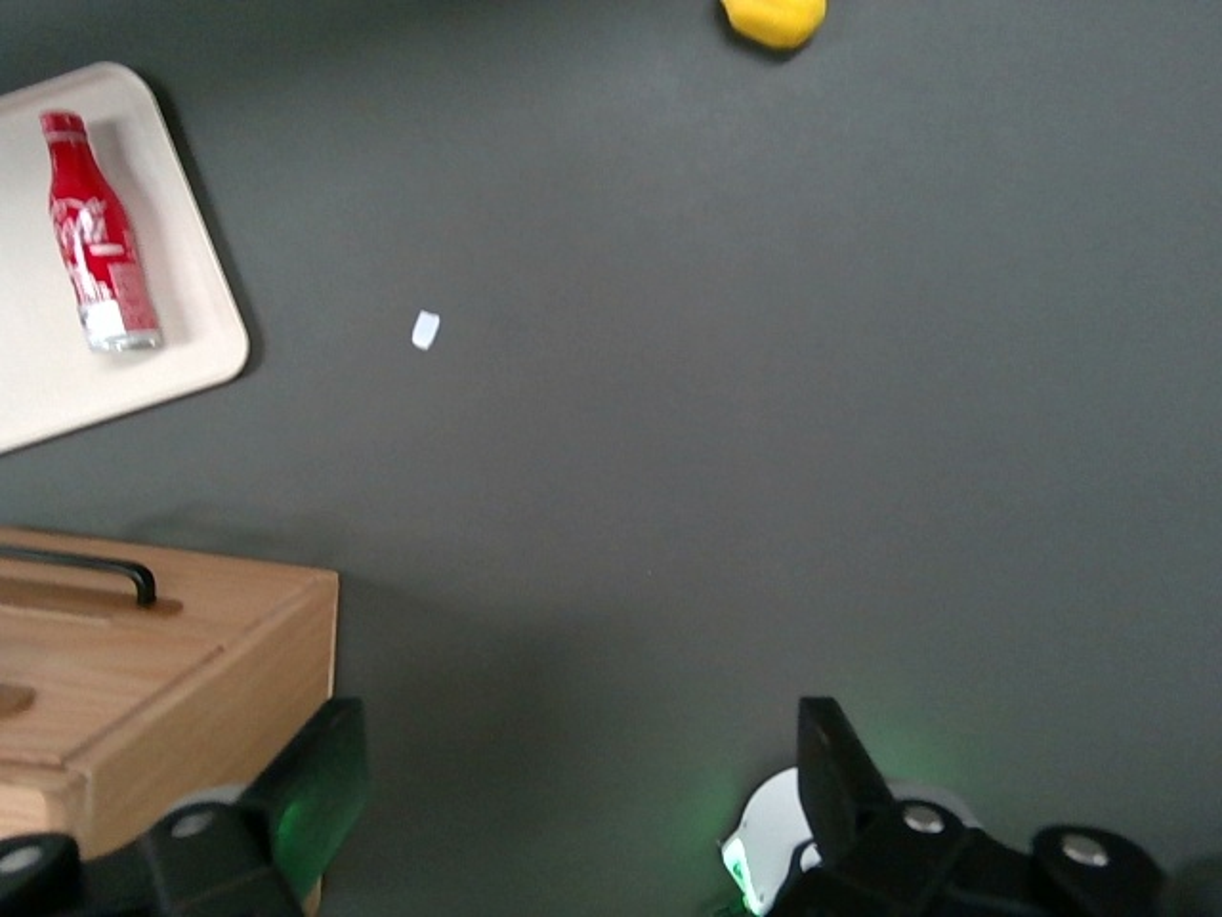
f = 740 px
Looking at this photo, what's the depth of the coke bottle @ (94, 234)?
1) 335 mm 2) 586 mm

2)

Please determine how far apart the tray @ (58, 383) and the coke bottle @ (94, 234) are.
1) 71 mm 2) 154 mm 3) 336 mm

2)

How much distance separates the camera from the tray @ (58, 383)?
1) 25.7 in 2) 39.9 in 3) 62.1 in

1)

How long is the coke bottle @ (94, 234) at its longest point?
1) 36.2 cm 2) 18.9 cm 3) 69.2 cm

2)

